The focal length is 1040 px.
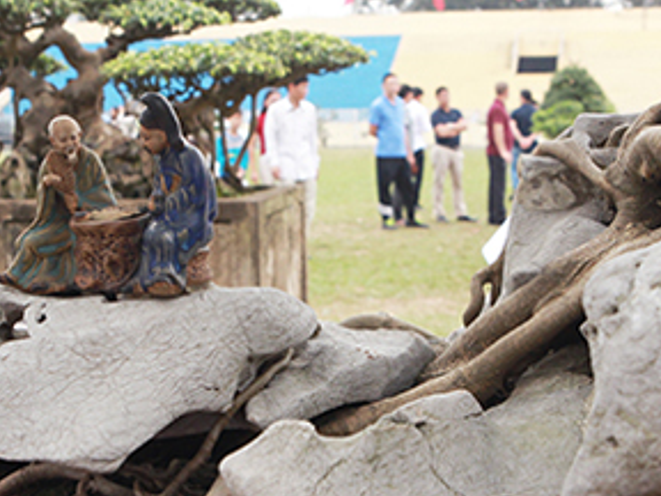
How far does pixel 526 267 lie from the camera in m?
4.02

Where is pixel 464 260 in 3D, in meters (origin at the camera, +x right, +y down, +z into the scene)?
(1.50, 0.15, 11.70)

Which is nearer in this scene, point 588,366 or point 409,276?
point 588,366

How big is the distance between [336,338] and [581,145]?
1306 millimetres

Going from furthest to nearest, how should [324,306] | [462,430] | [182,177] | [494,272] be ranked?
[324,306] > [494,272] > [182,177] > [462,430]

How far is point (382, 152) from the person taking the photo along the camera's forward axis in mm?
13554

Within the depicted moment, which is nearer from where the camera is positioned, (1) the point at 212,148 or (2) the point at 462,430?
(2) the point at 462,430

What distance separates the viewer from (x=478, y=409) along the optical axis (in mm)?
3417

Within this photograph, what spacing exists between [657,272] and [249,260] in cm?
580

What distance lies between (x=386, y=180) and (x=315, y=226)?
159 cm

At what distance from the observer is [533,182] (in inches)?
170

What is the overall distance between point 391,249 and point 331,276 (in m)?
1.83

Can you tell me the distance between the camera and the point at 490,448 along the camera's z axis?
10.7ft

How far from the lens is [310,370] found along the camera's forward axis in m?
3.79

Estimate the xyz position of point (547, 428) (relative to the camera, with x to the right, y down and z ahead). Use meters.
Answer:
(0.69, 0.57, 3.29)

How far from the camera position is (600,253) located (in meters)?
3.67

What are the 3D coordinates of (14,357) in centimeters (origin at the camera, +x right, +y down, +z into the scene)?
(-108, 37, 354)

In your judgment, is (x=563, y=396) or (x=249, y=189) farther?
(x=249, y=189)

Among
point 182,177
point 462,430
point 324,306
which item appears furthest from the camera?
point 324,306

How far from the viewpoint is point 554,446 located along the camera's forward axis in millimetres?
3217

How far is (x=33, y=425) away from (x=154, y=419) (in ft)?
1.30

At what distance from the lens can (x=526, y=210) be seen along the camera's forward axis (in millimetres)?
4305

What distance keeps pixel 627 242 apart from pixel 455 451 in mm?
987
